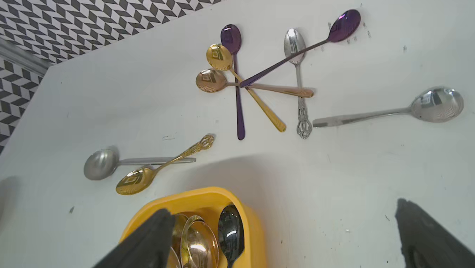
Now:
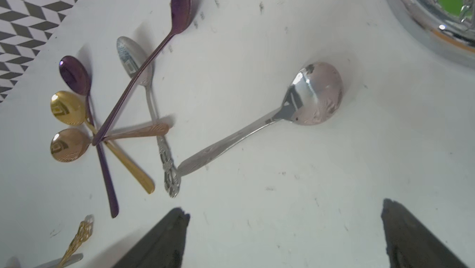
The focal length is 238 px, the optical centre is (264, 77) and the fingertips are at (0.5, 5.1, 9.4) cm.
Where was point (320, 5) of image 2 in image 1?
[449, 60]
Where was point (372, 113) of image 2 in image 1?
out of view
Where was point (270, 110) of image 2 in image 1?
[399, 107]
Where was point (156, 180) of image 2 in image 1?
[288, 125]
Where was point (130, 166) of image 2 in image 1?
[266, 110]
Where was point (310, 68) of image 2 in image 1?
[439, 90]
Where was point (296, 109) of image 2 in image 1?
[421, 111]
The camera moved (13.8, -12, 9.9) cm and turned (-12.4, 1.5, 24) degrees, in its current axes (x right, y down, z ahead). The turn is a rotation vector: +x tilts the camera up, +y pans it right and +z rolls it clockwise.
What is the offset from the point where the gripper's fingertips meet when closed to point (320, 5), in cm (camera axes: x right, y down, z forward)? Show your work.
Same point in image 1: (449, 60)
Lens distortion: small
With the camera's turn undone = (449, 60) rotated by (12.4, -1.5, -24) degrees = (418, -69)
Disparity in x = 418 - 320 = 98 px
Pixels from centre = 418 - 264 = 154 px
Depth = (focal length * move right - pixels from centre * move ahead) / disparity = (238 * 13.8 - 154 * 9.9) / 98 = (3284.4 - 1524.6) / 98 = 1759.8 / 98 = 18.0 cm
Right of the camera ~ 4.2 cm
Down from the camera ~ -5.1 cm
Offset = (right, down, depth) - fingertips = (4.2, -5.1, 18.0) - (0.5, 5.1, 9.4) = (3.7, -10.2, 8.6) cm
Would closing now pinch that exact spot? no
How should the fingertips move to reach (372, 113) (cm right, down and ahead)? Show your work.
Same point in image 1: out of view, so can't triangulate
Depth by eye ~ 15.4 cm
Right of the camera ~ 6.9 cm
Down from the camera ~ 2.1 cm
Offset = (right, down, depth) - fingertips = (6.9, 2.1, 15.4) - (0.5, 5.1, 9.4) = (6.4, -3.0, 6.0) cm
Would closing now pinch that exact spot? no
